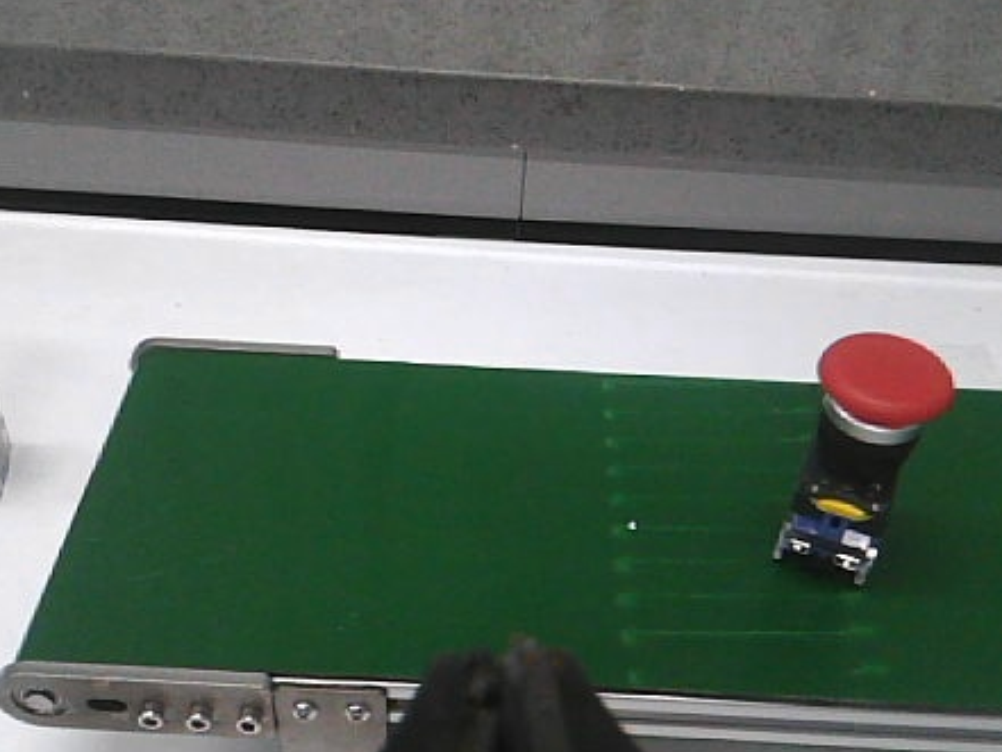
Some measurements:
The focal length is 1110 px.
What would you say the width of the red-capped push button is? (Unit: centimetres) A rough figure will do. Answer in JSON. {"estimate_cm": 4}
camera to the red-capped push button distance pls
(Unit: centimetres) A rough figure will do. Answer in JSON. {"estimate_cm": 33}
